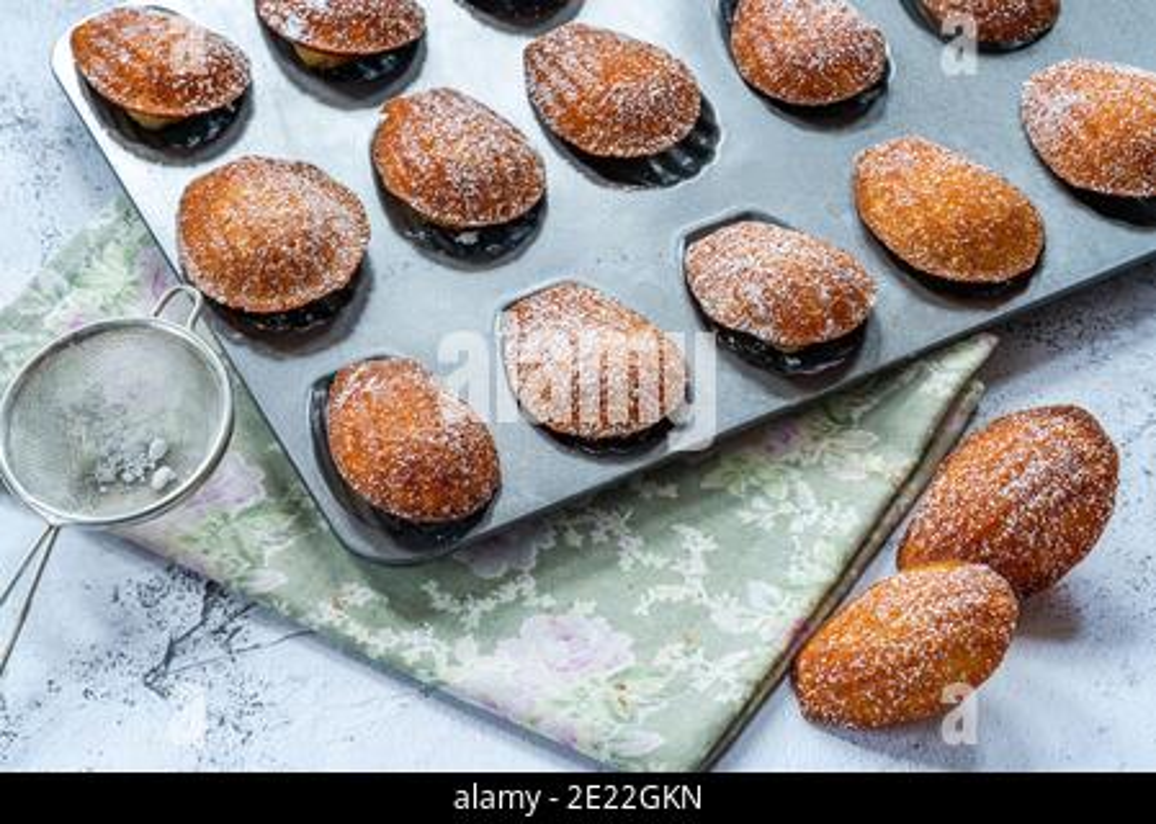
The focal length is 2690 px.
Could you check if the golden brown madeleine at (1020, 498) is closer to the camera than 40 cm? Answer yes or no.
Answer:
no
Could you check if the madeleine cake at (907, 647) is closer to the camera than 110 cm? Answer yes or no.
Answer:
yes
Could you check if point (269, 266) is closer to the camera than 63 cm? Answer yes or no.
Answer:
no
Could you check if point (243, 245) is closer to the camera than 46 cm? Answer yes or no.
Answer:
no
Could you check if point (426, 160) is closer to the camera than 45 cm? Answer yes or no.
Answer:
no
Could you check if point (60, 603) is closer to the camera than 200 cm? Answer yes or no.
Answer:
yes
